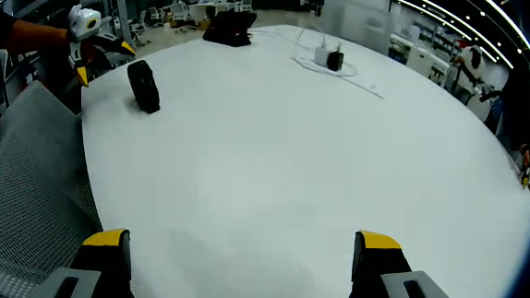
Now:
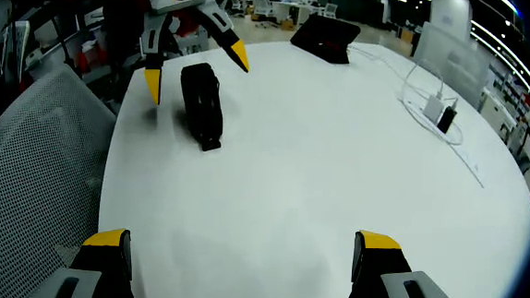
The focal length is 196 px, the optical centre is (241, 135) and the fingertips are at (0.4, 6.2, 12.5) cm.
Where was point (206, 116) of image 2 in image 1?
[148, 94]
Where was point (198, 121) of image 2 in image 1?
[142, 97]
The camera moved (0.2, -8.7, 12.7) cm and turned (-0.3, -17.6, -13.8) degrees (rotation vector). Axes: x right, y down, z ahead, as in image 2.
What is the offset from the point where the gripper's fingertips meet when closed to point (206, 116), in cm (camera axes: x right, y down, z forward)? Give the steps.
In image 1: (148, 94)
Lens distortion: too large to triangulate
Depth ≈ 23.7 cm
Right of the camera = (x - centre x) * depth / focal length = (206 - 241) * 23.7 / 196 = -4.2 cm
Down from the camera = (y - centre y) * depth / focal length = (116 - 135) * 23.7 / 196 = -2.3 cm
Offset = (right, down, depth) - fingertips = (-4.2, -2.3, 23.7) - (0.4, 6.2, 12.5) = (-4.6, -8.5, 11.2) cm
Between the fingers? no
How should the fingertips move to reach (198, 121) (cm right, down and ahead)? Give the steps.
In image 1: (142, 97)
Lens distortion: too large to triangulate
Depth ≈ 24.0 cm
Right of the camera ≈ -5.5 cm
Down from the camera ≈ -1.8 cm
Offset = (right, down, depth) - fingertips = (-5.5, -1.8, 24.0) - (0.4, 6.2, 12.5) = (-5.9, -8.0, 11.5) cm
Between the fingers? no
